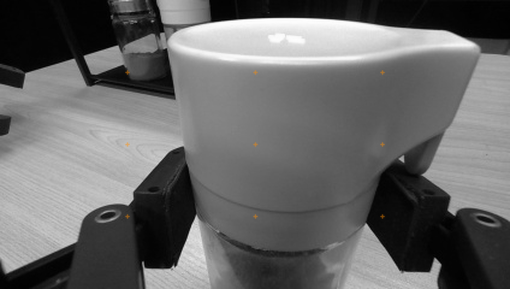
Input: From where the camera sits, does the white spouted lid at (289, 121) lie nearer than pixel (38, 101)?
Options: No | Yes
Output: Yes
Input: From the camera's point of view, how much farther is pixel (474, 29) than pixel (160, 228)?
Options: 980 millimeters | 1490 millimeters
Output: 1490 millimeters
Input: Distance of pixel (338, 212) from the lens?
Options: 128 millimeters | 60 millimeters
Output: 60 millimeters
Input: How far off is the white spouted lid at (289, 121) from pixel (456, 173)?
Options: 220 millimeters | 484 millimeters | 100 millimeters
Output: 220 millimeters
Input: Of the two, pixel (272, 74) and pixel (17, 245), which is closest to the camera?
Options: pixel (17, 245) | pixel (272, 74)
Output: pixel (272, 74)
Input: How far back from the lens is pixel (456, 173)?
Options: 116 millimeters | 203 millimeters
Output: 203 millimeters
